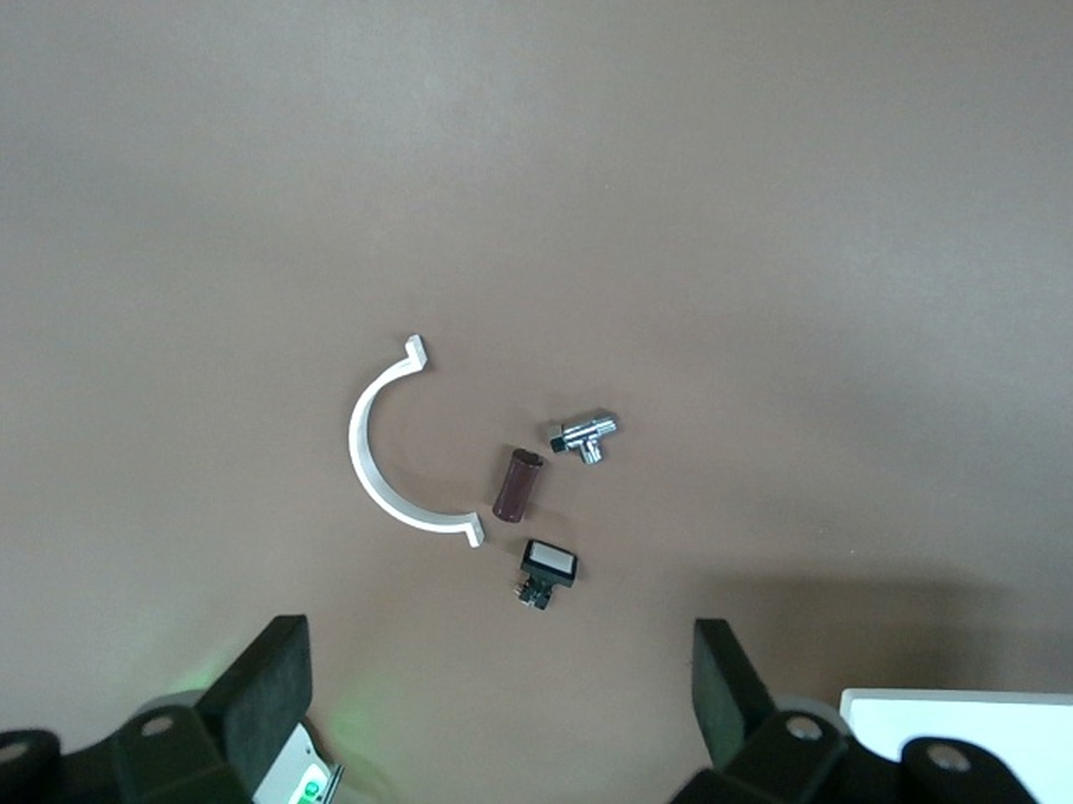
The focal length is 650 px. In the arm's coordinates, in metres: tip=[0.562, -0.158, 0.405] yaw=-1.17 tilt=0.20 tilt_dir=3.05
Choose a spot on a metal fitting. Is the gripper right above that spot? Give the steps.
Metal fitting: pixel (587, 436)
Spot straight below the gripper: (575, 355)
Error right in the image: about 0.011 m
Error up in the image: about -0.067 m
Image right, in the arm's axes = (cos(yaw), sin(yaw)) = (cos(-1.17), sin(-1.17)) = (0.390, -0.921)
Image up, in the arm's axes = (-sin(yaw), cos(yaw)) = (0.921, 0.390)
Move = error right * image right + error up * image up = 0.011 * (0.390, -0.921) + (-0.067) * (0.921, 0.390) = (-0.057, -0.036) m
New position = tip + move = (0.562, -0.158) + (-0.057, -0.036) = (0.505, -0.194) m
Distance to move = sqrt((-0.057)^2 + (-0.036)^2) = 0.067 m
Lined up (within 0.02 m)? 0.067 >= 0.02, so no
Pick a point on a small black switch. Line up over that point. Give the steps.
Small black switch: pixel (545, 568)
Spot straight below the gripper: (575, 355)
Error right in the image: about -0.027 m
Error up in the image: about -0.190 m
Image right, in the arm's axes = (cos(yaw), sin(yaw)) = (cos(-1.17), sin(-1.17)) = (0.390, -0.921)
Image up, in the arm's axes = (-sin(yaw), cos(yaw)) = (0.921, 0.390)
Move = error right * image right + error up * image up = -0.027 * (0.390, -0.921) + (-0.190) * (0.921, 0.390) = (-0.186, -0.049) m
New position = tip + move = (0.562, -0.158) + (-0.186, -0.049) = (0.376, -0.207) m
Distance to move = sqrt((-0.186)^2 + (-0.049)^2) = 0.192 m
Lined up already (within 0.02 m)? 0.192 >= 0.02, so no
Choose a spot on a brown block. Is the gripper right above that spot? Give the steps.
Brown block: pixel (515, 483)
Spot straight below the gripper: (575, 355)
Error right in the image: about -0.053 m
Error up in the image: about -0.110 m
Image right, in the arm's axes = (cos(yaw), sin(yaw)) = (cos(-1.17), sin(-1.17)) = (0.390, -0.921)
Image up, in the arm's axes = (-sin(yaw), cos(yaw)) = (0.921, 0.390)
Move = error right * image right + error up * image up = -0.053 * (0.390, -0.921) + (-0.110) * (0.921, 0.390) = (-0.122, 0.006) m
New position = tip + move = (0.562, -0.158) + (-0.122, 0.006) = (0.440, -0.152) m
Distance to move = sqrt((-0.122)^2 + 0.006^2) = 0.122 m
Lined up (within 0.02 m)? 0.122 >= 0.02, so no
